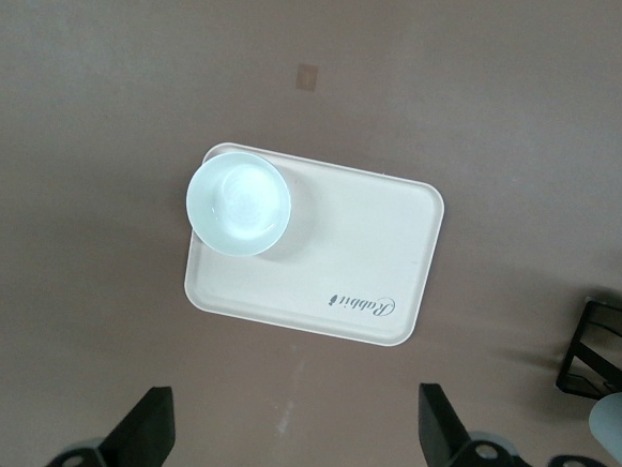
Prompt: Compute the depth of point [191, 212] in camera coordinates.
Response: Somewhere near 0.476 m.

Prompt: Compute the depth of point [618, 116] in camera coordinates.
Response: Somewhere near 0.493 m.

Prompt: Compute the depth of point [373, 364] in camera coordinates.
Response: Somewhere near 0.565 m.

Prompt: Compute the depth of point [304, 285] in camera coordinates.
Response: Somewhere near 0.547 m.

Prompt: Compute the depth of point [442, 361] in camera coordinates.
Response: Somewhere near 0.560 m.

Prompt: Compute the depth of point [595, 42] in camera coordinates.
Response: Somewhere near 0.479 m.

